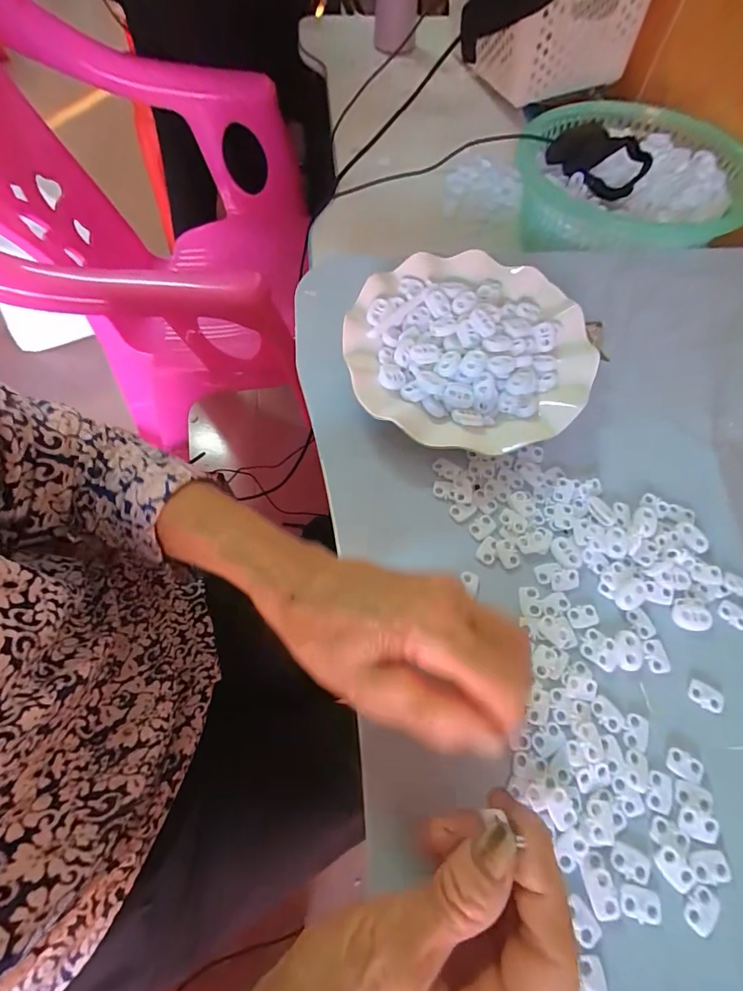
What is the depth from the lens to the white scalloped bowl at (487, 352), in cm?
32.7
